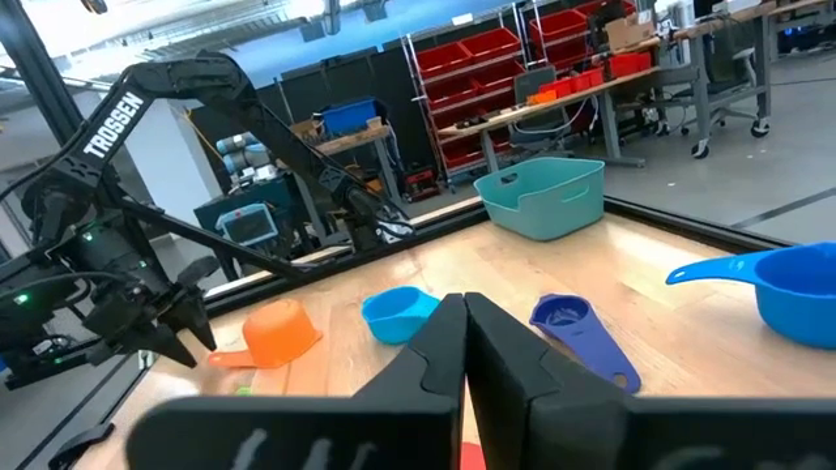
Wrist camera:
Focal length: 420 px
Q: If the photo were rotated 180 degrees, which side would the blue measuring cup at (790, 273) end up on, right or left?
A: Left
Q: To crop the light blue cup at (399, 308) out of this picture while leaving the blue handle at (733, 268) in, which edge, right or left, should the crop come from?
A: Left
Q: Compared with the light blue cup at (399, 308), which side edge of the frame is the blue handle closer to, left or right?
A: Right
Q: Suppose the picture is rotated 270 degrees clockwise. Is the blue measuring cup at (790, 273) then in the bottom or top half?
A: Top
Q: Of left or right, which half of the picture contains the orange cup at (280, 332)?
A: Left
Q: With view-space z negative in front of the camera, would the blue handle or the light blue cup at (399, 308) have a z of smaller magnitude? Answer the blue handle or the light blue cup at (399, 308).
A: The blue handle
